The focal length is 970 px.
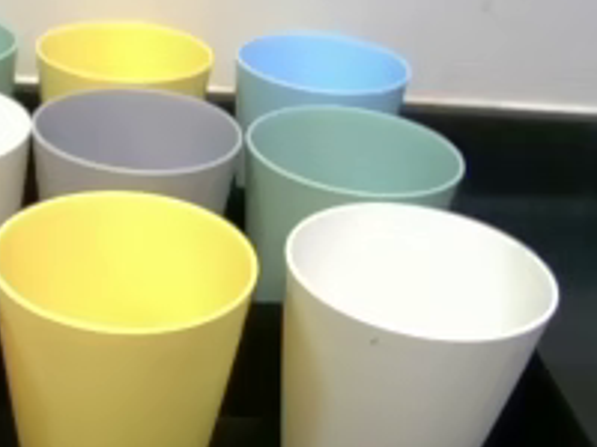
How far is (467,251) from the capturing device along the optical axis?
329mm

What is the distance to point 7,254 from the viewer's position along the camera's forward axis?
0.280m

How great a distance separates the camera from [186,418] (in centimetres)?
27.4

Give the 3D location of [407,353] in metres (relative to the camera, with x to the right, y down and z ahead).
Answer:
(0.028, 0.036, 0.269)

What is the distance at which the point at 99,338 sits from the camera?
0.242m

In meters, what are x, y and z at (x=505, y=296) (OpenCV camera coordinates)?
(0.063, 0.024, 0.317)

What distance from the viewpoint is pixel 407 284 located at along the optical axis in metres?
0.333

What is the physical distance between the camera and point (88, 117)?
1.280ft

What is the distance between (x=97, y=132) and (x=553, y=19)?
290 millimetres

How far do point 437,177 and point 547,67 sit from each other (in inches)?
8.57

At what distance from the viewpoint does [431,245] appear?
13.08 inches

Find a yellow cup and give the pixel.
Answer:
(120,332)

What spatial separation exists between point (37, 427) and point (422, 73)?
366 mm

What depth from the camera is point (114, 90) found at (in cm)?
39.4

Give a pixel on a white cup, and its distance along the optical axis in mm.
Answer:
(413,341), 267 mm
